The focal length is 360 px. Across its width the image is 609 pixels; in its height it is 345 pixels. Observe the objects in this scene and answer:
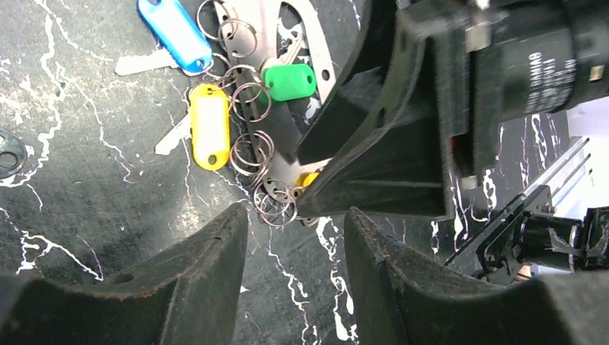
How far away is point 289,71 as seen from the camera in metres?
0.234

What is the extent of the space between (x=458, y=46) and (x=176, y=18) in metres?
0.145

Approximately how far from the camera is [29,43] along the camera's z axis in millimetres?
157

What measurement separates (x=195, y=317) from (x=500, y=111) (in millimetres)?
141

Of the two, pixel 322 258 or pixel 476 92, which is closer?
pixel 476 92

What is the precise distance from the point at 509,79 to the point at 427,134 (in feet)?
0.128

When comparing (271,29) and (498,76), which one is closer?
(498,76)

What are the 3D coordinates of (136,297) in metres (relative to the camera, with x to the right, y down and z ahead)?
(-0.023, 0.017, 0.050)

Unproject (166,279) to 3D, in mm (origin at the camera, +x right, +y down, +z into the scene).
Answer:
(-28, 22, 74)

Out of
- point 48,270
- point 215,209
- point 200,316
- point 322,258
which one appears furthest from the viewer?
point 322,258

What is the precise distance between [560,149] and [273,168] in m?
0.525

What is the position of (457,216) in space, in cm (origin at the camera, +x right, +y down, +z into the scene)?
(15.9, 4.6, 37.9)

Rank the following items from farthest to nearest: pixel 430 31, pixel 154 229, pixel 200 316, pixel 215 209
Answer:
pixel 215 209, pixel 154 229, pixel 430 31, pixel 200 316

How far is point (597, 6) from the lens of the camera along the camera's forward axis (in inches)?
5.59

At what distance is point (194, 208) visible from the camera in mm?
205

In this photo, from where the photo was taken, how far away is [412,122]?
6.04 inches

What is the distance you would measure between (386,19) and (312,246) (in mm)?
156

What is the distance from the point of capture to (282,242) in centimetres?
24.3

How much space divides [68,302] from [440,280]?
0.210 feet

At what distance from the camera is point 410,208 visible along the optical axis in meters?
0.184

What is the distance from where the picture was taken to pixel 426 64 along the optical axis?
13.5cm

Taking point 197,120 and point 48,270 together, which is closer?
point 48,270

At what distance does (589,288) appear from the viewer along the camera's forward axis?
0.033 m
